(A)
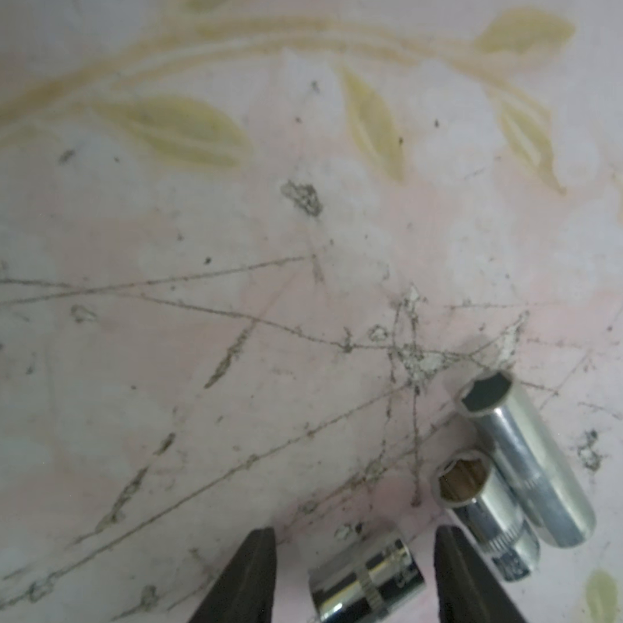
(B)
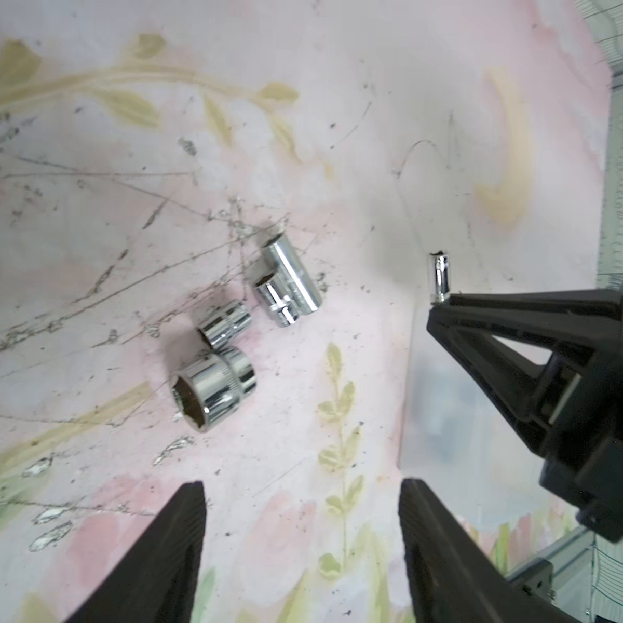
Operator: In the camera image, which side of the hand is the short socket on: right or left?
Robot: left
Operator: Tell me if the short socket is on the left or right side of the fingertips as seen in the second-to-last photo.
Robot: right
